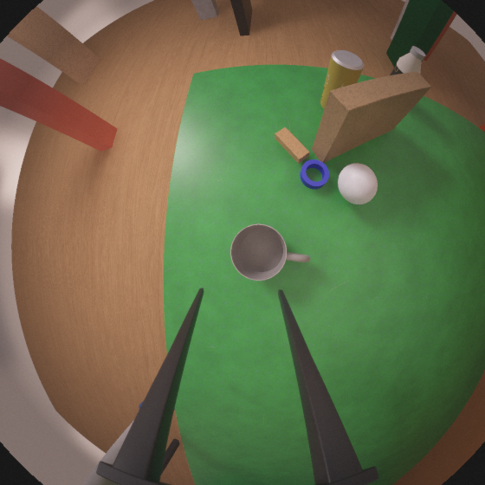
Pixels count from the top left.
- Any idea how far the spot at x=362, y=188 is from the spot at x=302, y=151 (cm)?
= 12
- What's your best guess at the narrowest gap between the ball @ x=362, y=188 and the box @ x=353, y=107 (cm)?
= 3
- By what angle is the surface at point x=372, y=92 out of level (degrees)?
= 0
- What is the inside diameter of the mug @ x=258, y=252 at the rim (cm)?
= 7
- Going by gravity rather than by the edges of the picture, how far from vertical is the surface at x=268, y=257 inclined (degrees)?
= 90
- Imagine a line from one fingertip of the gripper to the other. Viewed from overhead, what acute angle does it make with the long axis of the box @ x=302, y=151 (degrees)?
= 52
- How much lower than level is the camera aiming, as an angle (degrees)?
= 80
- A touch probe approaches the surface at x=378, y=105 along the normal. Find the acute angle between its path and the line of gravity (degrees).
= 89
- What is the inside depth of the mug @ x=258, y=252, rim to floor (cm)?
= 6
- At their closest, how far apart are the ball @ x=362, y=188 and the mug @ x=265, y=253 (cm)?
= 11
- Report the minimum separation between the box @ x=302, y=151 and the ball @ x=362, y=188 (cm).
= 6
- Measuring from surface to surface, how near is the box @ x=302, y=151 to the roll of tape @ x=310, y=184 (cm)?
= 1
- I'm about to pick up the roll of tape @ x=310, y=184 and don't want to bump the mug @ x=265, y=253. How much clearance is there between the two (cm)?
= 10
